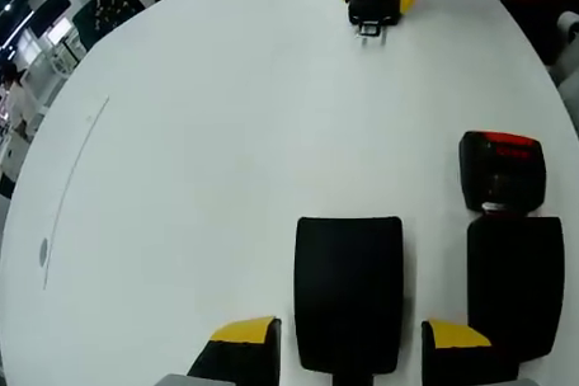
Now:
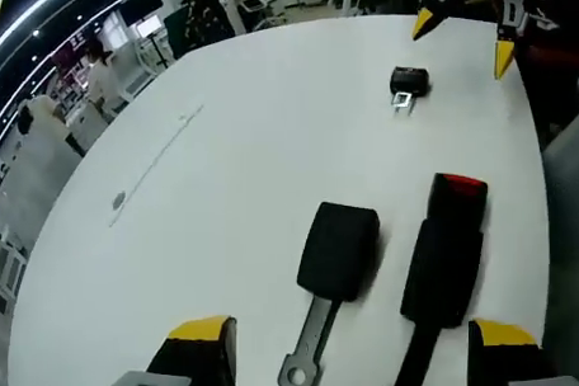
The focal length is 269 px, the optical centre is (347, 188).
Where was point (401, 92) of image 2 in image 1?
[366, 20]
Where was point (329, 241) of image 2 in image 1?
[338, 298]
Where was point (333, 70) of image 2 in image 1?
[263, 11]
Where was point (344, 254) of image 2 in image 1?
[371, 313]
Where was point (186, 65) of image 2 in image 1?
[92, 56]
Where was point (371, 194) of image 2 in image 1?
[369, 181]
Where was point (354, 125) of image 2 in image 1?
[311, 74]
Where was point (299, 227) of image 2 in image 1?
[267, 261]
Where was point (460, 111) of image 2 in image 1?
[452, 40]
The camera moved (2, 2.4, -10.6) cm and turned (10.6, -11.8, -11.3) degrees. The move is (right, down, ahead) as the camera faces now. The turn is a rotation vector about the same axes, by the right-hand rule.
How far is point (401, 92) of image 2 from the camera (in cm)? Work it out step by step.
In image 1: (366, 20)
Lens distortion: too large to triangulate
Estimated depth: about 33.9 cm
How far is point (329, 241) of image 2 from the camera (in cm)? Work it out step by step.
In image 1: (338, 298)
Lens distortion: too large to triangulate
Estimated depth: about 20.0 cm
